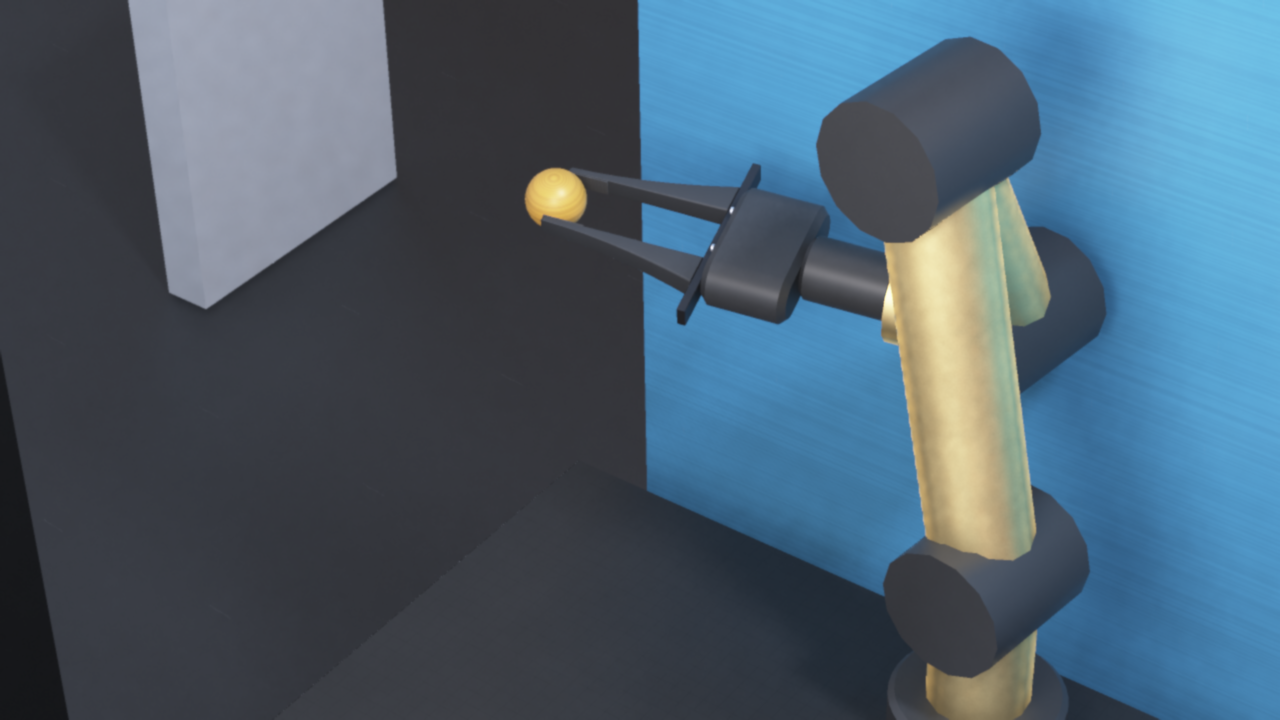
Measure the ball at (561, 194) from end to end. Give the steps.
Physical span ≈ 3.9 cm
Endpoints: (525, 198), (585, 193)
Apparent span = √((585 - 525)² + (198 - 193)²) = 60 px
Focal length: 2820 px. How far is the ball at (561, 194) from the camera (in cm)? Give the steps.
Depth = focal length × physical span / apparent span = 2820 × 3.9 / 60 = 183.3 cm
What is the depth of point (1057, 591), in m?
1.69
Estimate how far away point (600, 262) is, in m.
3.73
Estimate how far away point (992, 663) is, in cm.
166.5
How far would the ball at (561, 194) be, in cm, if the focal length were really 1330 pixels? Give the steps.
Depth = focal length × physical span / apparent span = 1330 × 3.9 / 60 = 86.5 cm
